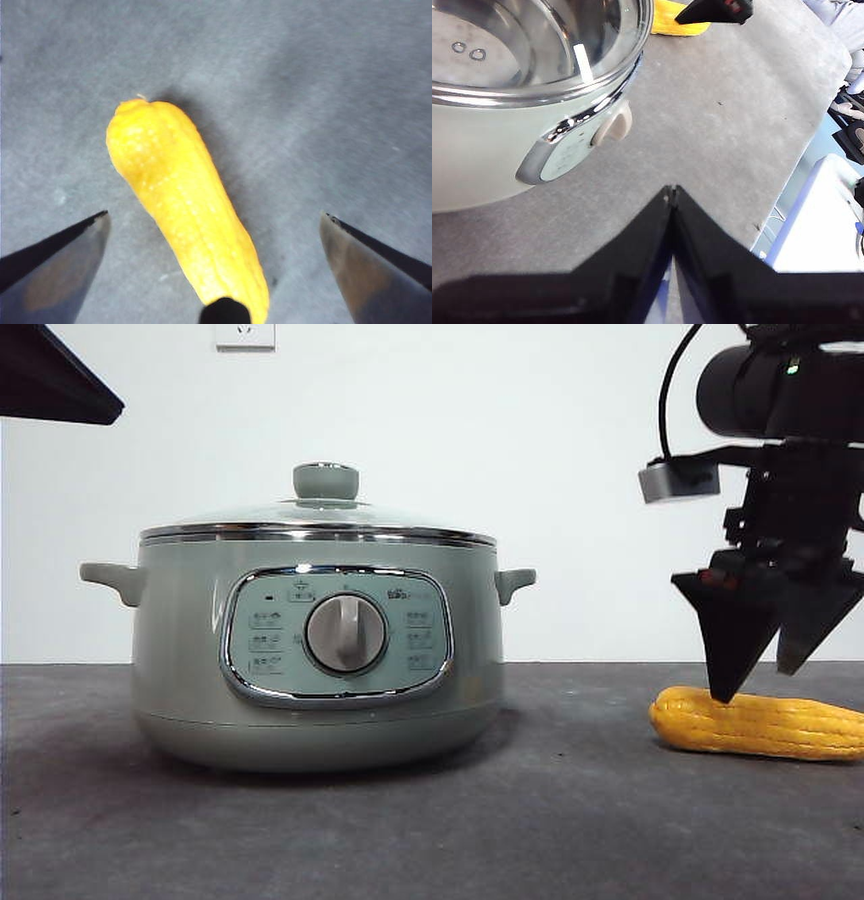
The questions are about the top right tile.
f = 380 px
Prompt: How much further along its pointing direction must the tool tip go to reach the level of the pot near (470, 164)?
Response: 5.9 cm

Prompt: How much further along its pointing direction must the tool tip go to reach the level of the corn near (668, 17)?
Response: 38.7 cm

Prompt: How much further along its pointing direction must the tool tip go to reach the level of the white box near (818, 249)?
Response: 24.3 cm

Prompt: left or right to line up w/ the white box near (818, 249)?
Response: Right

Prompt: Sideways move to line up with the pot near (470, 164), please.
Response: 10.1 cm left

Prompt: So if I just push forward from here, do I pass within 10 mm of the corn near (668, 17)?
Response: No

